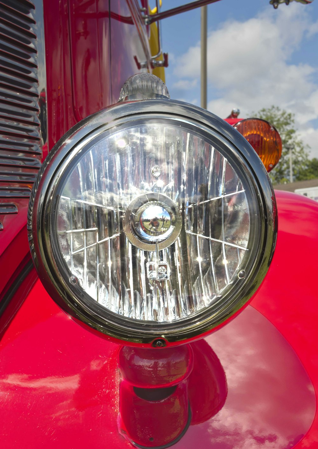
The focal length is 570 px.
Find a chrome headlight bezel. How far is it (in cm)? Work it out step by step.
Position in the image: (55, 180)
Opposite edges: (41, 279), (258, 156)
Size in pixels = sqrt((258 - 41)^2 + (279 - 156)^2) = 249 px
True size: about 22.3 cm
Distance = focal length * true size / size in pixels = 570 * 22.3 / 249 = 51.0 cm
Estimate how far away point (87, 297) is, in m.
0.519
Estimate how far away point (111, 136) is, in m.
0.522
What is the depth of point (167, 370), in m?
0.546
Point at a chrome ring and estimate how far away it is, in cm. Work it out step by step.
Position in the image: (139, 226)
Opposite edges: (122, 225), (181, 219)
Size in pixels = sqrt((181 - 122)^2 + (225 - 219)^2) = 59 px
True size: about 5.6 cm
Distance = focal length * true size / size in pixels = 570 * 5.6 / 59 = 54.1 cm
